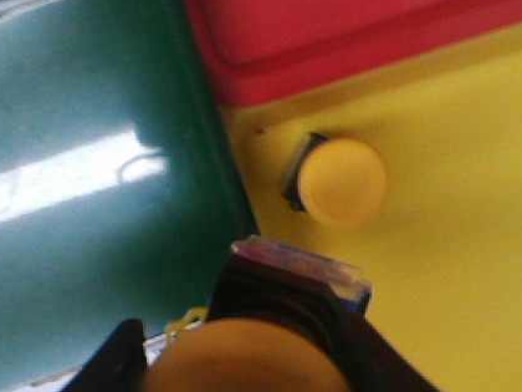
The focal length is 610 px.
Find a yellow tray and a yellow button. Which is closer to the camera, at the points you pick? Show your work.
Yellow tray: at (499, 250), depth ≈ 33.9 cm
Yellow button: at (342, 174), depth ≈ 25.5 cm
Depths: 25.5 < 33.9
Closer to the camera: yellow button
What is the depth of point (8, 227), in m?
0.251
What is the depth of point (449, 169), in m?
0.334
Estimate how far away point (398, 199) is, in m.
0.333
